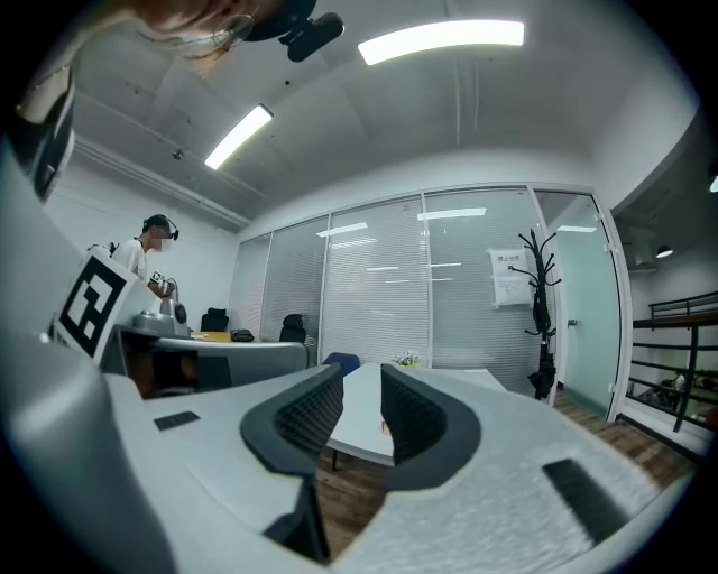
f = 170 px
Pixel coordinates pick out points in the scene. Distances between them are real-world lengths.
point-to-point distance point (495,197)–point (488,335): 1.22 m.
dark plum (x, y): Not in the image.
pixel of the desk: (359,414)
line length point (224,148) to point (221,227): 1.92 m.
